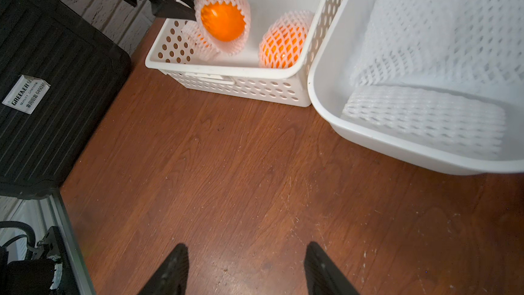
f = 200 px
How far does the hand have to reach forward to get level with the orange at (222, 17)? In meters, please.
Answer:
About 0.205 meters.
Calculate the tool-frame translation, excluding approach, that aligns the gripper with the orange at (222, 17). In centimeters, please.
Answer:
3.1 centimeters left / 9.9 centimeters up.
